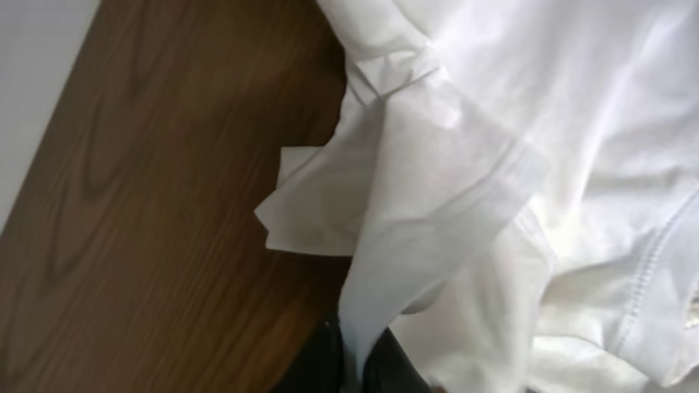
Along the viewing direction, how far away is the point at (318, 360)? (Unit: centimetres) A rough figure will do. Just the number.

6

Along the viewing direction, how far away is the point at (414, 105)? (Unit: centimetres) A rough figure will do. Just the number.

21

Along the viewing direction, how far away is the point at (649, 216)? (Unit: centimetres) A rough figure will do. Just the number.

18

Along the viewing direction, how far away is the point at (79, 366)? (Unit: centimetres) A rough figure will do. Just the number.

31

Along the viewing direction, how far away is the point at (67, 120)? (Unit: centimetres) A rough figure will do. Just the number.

36

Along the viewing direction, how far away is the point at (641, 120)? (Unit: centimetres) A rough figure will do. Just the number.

19

